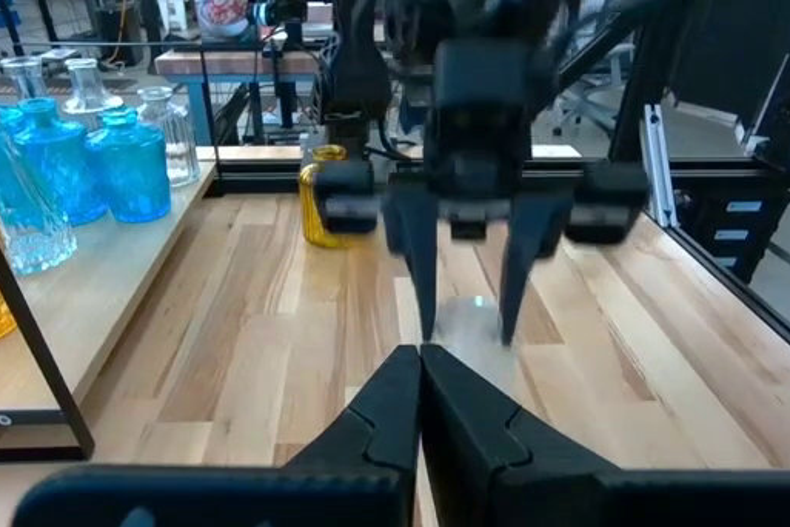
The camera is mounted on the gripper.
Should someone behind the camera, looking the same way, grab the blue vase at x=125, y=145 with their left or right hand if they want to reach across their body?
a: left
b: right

b

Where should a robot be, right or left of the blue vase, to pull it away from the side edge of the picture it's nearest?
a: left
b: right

b

